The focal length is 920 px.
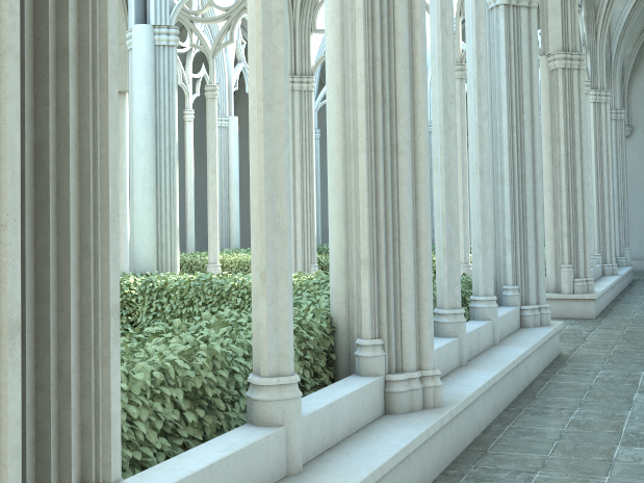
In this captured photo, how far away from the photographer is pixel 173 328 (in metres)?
5.66

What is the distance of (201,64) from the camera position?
29173 mm

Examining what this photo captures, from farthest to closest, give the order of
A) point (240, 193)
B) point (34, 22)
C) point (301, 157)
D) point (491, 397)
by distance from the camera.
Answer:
1. point (240, 193)
2. point (301, 157)
3. point (491, 397)
4. point (34, 22)

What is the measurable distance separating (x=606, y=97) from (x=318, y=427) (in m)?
15.4

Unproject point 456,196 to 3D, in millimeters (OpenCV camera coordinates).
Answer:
(1073, -364, 7387)

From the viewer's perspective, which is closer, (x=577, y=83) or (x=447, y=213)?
(x=447, y=213)

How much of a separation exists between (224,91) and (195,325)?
1636 cm

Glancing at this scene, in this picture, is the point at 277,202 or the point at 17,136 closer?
the point at 17,136

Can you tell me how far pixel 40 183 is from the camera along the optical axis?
8.26 feet

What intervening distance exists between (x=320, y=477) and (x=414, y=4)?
3.00 meters

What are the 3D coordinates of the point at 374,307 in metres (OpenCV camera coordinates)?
(0.31, 0.40, 5.61)

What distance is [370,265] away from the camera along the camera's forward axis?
18.4 feet

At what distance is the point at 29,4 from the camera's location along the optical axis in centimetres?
250

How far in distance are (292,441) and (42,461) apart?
1.90 metres

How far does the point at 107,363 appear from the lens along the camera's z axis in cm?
257

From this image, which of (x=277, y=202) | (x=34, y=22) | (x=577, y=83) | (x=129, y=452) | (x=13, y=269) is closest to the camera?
(x=13, y=269)

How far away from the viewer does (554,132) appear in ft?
47.0

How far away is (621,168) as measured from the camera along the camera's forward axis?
21711 mm

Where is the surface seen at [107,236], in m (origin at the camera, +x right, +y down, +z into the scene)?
(-0.60, -0.01, 2.56)

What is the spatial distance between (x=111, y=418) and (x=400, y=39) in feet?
12.2

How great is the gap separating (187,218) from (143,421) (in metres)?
16.5

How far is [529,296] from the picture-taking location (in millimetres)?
9982

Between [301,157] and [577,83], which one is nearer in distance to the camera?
[577,83]
